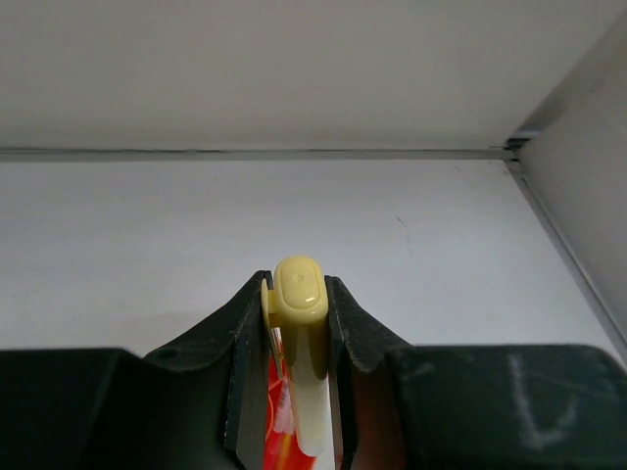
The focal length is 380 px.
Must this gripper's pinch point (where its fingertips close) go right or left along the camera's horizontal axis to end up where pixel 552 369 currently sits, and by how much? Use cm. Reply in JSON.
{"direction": "right", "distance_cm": 2.6}

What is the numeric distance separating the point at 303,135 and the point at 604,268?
0.541 metres

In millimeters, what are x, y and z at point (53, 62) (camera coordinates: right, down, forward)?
(-270, -183, 390)

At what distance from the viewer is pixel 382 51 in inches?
18.80

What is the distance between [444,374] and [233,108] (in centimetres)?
51.3

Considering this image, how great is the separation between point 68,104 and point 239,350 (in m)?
0.478

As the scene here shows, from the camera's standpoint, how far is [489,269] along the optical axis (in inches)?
21.81

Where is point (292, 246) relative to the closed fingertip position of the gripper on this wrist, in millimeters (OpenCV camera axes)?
(-25, -9, 341)

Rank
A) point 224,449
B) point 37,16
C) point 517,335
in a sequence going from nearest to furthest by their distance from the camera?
1. point 224,449
2. point 37,16
3. point 517,335

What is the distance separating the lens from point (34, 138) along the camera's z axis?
1.520 ft

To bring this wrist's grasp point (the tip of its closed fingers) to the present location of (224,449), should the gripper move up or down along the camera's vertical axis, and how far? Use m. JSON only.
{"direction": "down", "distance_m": 0.025}

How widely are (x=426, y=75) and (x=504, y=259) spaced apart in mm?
291

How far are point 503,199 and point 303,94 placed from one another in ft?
1.249

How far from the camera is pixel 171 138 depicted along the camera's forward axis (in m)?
0.515

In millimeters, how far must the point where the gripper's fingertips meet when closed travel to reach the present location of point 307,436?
71

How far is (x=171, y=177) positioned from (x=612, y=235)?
68.8cm

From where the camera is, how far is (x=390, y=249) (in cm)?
52.8

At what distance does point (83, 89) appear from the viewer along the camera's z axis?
1.391ft

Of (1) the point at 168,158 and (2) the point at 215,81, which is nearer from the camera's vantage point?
(2) the point at 215,81

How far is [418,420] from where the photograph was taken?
32 mm

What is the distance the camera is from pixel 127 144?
0.505 m

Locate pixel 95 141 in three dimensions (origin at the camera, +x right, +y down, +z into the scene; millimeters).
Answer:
(-284, -127, 489)

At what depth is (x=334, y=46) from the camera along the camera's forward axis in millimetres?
454

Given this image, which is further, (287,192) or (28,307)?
(287,192)

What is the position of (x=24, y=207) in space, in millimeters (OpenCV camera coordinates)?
(-331, -38, 429)

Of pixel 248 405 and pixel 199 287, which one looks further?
pixel 199 287

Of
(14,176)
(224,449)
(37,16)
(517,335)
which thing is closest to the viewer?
(224,449)
